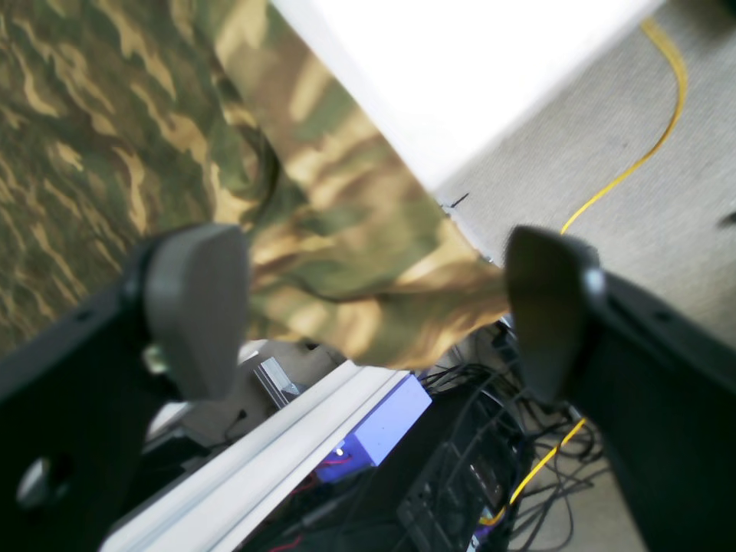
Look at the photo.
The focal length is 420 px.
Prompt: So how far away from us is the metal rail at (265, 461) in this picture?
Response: Its depth is about 356mm.

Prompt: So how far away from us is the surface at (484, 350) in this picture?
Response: Its depth is about 952mm.

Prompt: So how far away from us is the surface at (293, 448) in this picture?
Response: Its depth is about 375mm.

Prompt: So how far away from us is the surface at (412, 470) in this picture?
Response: Its depth is about 716mm.

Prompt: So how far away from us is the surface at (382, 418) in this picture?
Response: Its depth is about 436mm.

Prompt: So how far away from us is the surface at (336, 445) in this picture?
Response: Its depth is about 406mm.

